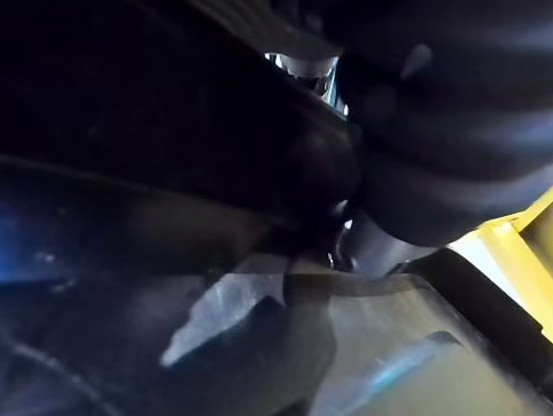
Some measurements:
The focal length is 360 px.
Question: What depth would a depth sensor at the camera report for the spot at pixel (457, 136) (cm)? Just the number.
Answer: 6.4

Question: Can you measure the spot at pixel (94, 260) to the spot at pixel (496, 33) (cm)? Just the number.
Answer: 8.8

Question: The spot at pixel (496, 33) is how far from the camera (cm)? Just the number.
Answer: 5.1

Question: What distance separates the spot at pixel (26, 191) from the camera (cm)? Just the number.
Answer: 7.7

